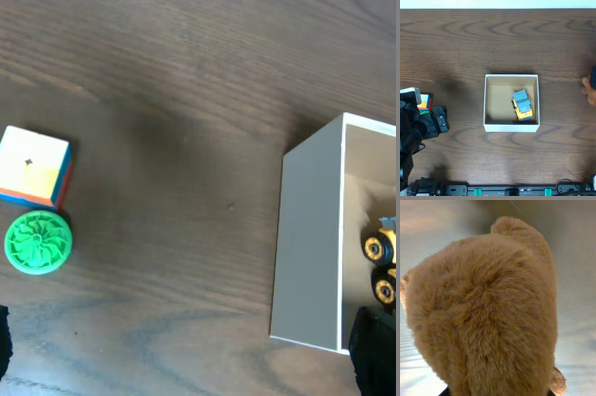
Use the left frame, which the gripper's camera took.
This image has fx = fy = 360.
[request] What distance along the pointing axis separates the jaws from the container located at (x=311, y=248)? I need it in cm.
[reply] 17.5 cm
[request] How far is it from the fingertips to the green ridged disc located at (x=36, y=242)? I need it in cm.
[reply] 21.8 cm
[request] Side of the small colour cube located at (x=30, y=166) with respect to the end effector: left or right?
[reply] left
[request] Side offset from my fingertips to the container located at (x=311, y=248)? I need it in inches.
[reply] right by 4.4 in
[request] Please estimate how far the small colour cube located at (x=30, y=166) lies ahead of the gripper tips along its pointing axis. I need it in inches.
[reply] 7.3 in
